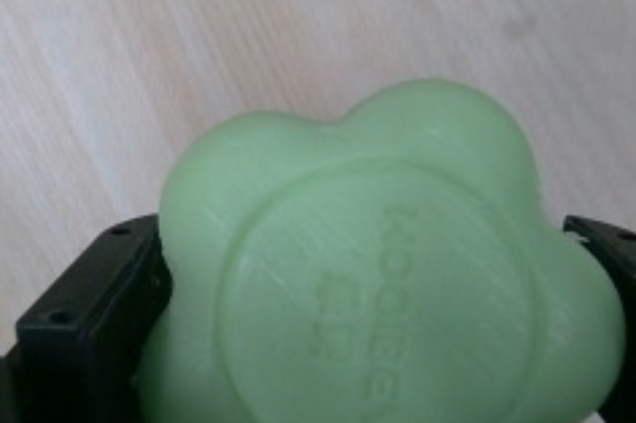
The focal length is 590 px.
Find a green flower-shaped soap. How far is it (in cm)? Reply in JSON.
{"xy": [389, 338], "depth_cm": 6.8}
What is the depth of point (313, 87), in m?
0.144
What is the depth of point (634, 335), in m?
0.077
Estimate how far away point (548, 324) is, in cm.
6.9
